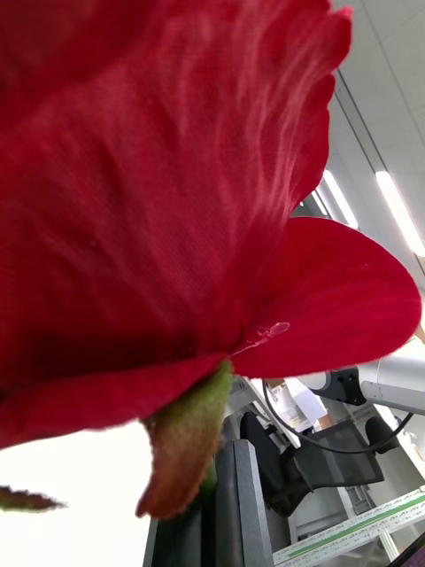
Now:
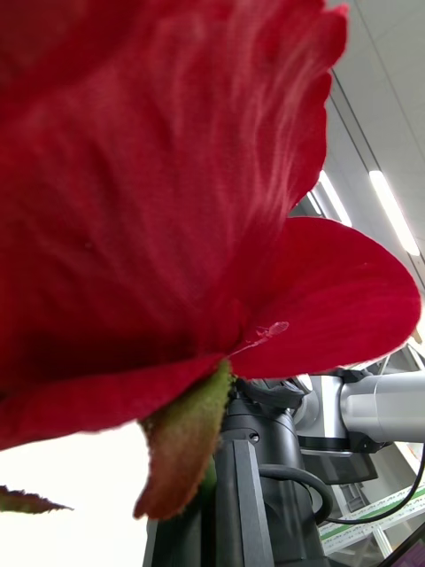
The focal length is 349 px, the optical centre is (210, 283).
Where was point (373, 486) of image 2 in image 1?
[379, 489]
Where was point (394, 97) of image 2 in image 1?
[401, 98]
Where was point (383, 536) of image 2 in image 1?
[390, 539]
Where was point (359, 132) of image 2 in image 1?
[366, 133]
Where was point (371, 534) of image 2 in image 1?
[377, 537]
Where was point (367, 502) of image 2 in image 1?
[374, 505]
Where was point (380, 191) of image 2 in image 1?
[386, 192]
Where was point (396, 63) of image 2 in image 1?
[403, 63]
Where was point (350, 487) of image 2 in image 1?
[356, 490]
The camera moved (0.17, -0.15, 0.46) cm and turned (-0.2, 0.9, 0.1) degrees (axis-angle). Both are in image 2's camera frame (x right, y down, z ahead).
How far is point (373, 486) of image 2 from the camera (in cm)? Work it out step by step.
In image 1: (379, 489)
Lens distortion: small
Corrected for the turn = (379, 489) rotated by (0.2, -0.9, -0.1) degrees = (372, 486)
Parallax in x = 372 - 373 = -1 px, too small to triangulate
Estimated depth ≈ 268.6 cm
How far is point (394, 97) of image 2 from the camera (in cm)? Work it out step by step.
In image 1: (401, 98)
Lens distortion: small
Corrected for the turn = (401, 98) rotated by (0.2, -0.9, -0.1) degrees = (394, 98)
Parallax in y = 98 - 97 = 1 px, too small to triangulate
Estimated depth ≈ 323.4 cm
